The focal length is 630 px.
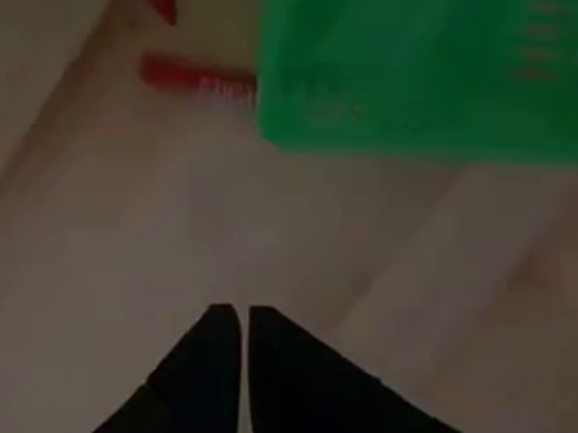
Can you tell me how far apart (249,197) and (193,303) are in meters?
0.046

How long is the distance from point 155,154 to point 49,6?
0.192 ft

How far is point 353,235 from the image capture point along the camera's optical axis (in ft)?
0.809

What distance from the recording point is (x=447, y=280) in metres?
0.267

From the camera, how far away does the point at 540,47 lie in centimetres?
21.6

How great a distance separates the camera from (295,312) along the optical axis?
251 millimetres

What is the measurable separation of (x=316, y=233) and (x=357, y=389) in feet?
0.550

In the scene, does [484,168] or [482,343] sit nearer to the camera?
[484,168]

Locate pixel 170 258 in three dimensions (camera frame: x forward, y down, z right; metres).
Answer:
(0.227, 0.016, -0.044)

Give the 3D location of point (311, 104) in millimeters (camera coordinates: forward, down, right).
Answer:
(175, -31, 5)

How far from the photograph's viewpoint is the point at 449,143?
0.593 feet

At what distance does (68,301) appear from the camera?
22.0 centimetres

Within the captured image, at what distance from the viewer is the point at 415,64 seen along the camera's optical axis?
226 millimetres

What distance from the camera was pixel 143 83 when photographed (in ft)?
0.664

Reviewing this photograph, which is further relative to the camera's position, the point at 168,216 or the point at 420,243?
the point at 420,243

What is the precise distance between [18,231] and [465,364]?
197 millimetres

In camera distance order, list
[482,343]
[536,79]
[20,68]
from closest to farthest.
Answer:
[20,68], [536,79], [482,343]

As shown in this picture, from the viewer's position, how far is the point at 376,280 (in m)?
0.256

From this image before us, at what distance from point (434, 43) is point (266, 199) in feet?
0.258

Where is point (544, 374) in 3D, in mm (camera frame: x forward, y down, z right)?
(302, 72, 114)

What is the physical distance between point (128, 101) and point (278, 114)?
0.064 m

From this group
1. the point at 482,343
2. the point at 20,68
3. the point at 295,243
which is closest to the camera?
the point at 20,68

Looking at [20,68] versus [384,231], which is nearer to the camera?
[20,68]
